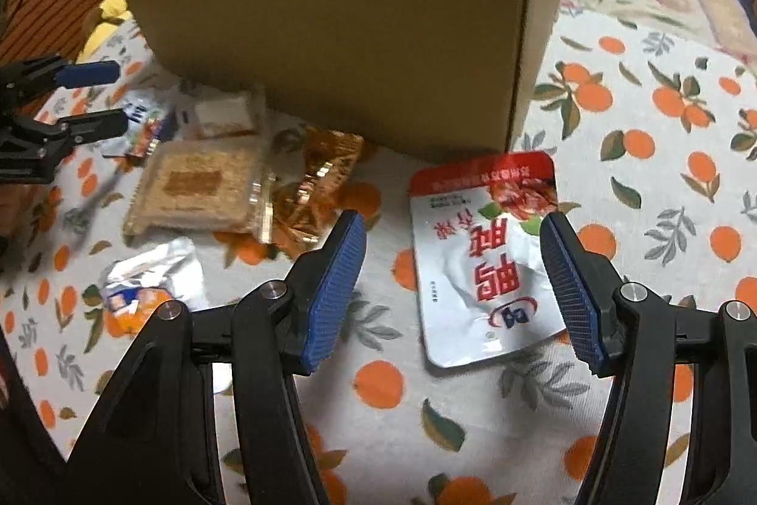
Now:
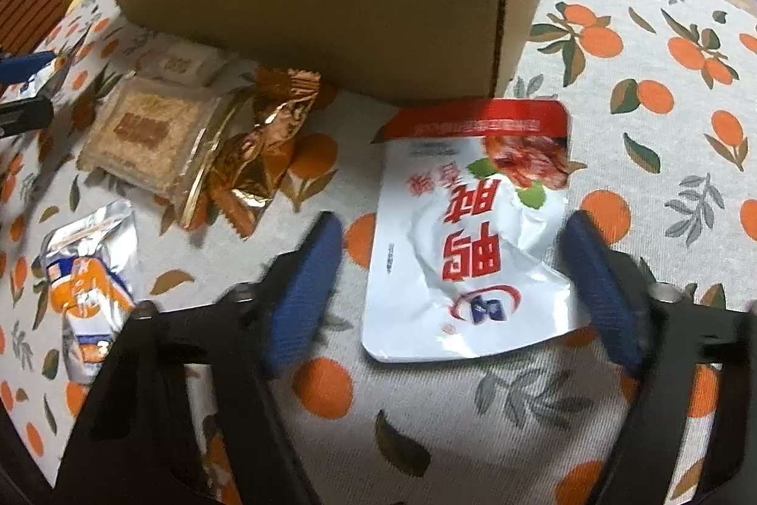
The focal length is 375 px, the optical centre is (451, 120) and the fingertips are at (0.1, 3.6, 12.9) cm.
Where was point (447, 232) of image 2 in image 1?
[474, 265]
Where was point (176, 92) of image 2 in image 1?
[219, 145]
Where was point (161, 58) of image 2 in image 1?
[202, 110]
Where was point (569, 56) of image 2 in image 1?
[566, 113]
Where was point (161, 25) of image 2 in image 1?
[195, 77]
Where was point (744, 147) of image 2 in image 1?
[716, 182]
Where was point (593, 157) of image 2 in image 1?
[586, 197]
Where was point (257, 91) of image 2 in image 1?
[306, 146]
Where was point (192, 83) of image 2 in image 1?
[238, 136]
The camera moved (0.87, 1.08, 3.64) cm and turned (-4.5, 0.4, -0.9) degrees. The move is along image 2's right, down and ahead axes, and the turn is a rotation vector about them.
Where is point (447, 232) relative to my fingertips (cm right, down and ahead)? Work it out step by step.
Match in image 1: (474, 265)
Lens distortion: small
Corrected for the turn = (474, 265) rotated by (4.5, -0.4, 0.9) degrees = (469, 232)
Disparity in x = 469 - 447 = 22 px
Pixels from centre = 469 - 451 = 18 px
Depth = (focal length * move right - pixels from centre * move ahead) / disparity = (375 * 0.87 - 18 * 3.64) / 22 = (326.25 - 65.52) / 22 = 260.73 / 22 = 11.9 cm
Right of the camera = (x - centre x) * depth / focal length = (447 - 451) * 11.9 / 375 = -0.1 cm
Down from the camera = (y - centre y) * depth / focal length = (232 - 120) * 11.9 / 375 = 3.6 cm
Offset = (right, down, depth) - fingertips = (-0.1, 3.6, 11.9) - (0.1, 3.6, 12.9) = (-0.2, 0.0, -1.0) cm
Between the fingers? yes
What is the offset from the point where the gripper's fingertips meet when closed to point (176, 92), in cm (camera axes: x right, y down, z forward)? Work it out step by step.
Match in image 1: (219, 145)
Lens distortion: too large to triangulate
Depth by eye: about 13.7 cm
Right of the camera: about -12.5 cm
Down from the camera: about -1.3 cm
Offset = (right, down, depth) - fingertips = (-12.5, -1.3, 13.7) - (0.1, 3.6, 12.9) = (-12.6, -4.9, 0.8) cm
Between the fingers? no
